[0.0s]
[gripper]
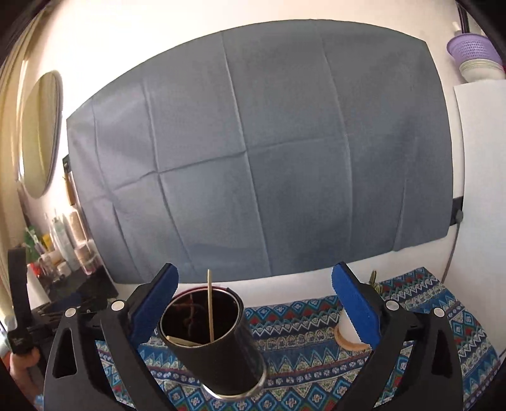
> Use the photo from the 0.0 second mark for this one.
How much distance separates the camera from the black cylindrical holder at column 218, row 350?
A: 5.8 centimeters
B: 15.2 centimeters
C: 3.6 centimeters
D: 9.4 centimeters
B
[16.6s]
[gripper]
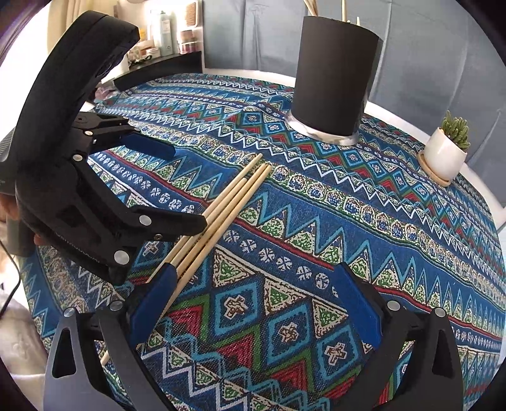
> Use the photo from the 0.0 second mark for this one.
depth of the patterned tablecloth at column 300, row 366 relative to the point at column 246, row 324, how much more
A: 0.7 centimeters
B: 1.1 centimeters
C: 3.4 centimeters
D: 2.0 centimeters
C
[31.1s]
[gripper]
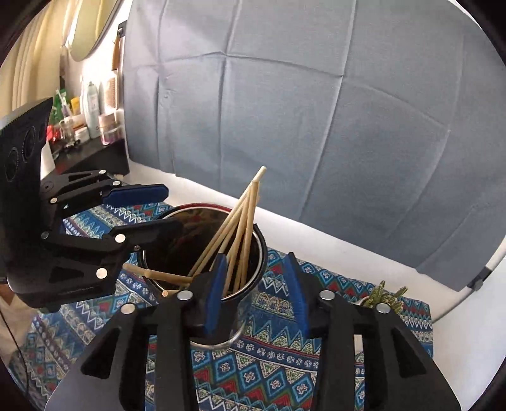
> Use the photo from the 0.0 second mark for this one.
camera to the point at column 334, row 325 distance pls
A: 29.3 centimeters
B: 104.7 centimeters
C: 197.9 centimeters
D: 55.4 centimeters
A
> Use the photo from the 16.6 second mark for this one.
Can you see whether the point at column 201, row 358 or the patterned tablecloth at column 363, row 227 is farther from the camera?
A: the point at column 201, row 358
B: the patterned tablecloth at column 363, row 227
B
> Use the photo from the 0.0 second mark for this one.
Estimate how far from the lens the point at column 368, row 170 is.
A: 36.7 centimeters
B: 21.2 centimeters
A
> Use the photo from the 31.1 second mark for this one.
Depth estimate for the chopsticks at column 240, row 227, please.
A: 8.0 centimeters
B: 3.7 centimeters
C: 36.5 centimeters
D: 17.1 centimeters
D
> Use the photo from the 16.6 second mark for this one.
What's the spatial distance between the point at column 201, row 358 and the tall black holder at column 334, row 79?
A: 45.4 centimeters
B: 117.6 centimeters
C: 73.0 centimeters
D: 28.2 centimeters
D
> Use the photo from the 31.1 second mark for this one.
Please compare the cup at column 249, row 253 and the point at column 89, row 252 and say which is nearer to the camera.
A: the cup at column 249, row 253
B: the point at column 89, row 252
B
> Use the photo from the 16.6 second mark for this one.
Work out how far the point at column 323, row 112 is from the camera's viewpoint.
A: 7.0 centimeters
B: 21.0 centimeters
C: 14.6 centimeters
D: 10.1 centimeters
B
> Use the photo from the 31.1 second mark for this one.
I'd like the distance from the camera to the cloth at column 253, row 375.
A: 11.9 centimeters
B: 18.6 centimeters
B
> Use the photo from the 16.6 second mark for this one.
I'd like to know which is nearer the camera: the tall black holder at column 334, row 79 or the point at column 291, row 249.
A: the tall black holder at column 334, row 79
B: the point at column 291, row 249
B
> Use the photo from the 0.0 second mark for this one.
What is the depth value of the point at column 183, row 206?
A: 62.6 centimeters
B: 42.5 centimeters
B
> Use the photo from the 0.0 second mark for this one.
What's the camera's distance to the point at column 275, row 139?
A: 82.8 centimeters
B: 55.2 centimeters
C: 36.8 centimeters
C
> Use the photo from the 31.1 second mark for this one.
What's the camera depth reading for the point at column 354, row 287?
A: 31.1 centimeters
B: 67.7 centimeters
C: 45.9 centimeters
A
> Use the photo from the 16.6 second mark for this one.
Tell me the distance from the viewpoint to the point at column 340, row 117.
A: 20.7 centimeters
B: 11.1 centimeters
A
